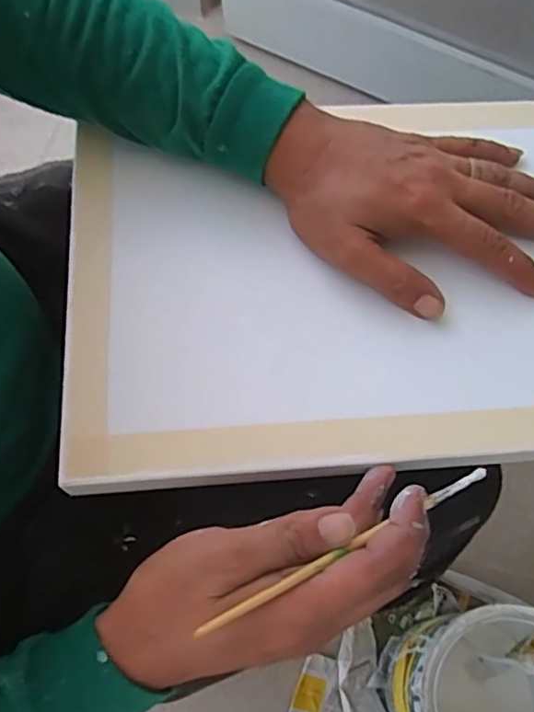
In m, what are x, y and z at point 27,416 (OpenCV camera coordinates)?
(-0.139, 0.038, 0.358)

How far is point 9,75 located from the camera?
0.38 m

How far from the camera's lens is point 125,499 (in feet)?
1.15

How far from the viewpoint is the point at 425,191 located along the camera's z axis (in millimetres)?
357

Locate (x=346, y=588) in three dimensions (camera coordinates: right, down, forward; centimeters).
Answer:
(3.5, 10.3, 25.3)

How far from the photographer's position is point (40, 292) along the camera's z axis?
44.1 centimetres

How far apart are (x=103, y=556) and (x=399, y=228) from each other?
0.26m

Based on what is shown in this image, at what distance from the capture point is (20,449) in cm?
34.7

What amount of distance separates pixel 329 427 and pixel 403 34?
84.9 centimetres

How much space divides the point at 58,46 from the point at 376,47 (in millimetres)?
776

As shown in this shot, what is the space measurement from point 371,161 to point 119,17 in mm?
161

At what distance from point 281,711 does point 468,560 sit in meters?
0.30

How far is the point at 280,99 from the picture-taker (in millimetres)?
370

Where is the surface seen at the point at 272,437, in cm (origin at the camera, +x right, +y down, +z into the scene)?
(0.4, 4.7, 32.9)

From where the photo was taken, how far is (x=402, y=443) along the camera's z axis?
0.33 m

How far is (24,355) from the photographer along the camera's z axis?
0.38m

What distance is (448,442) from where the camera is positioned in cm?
32.6
